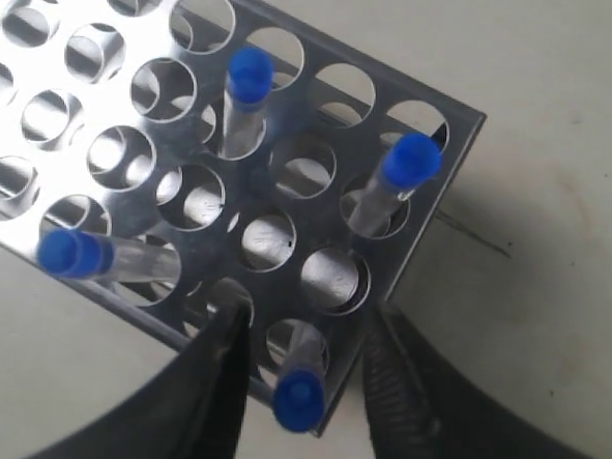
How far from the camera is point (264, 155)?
0.162 metres

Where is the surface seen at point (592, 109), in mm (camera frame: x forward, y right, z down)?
(244, 138, -58)

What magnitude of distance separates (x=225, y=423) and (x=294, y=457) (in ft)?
0.511

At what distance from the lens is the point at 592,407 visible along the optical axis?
9.11 inches

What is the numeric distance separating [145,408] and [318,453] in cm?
17.8

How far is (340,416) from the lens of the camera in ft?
0.774

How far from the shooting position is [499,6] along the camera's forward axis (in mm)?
251

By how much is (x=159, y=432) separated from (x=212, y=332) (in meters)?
0.032

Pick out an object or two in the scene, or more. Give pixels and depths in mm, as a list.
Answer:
- others (73, 254): 125 mm
- rack (457, 126): 158 mm

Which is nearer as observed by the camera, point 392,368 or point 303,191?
point 392,368

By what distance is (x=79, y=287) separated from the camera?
160 millimetres

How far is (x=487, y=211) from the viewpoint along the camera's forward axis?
242mm

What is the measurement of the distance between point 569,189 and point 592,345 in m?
0.072

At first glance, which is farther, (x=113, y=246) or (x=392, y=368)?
(x=113, y=246)

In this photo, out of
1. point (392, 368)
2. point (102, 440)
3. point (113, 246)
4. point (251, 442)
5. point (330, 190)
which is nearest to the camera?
point (102, 440)

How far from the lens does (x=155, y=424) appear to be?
2.78 inches

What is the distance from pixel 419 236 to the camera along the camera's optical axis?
0.155m

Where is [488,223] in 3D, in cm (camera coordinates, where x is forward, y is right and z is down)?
(24.1, 8.6, -0.3)
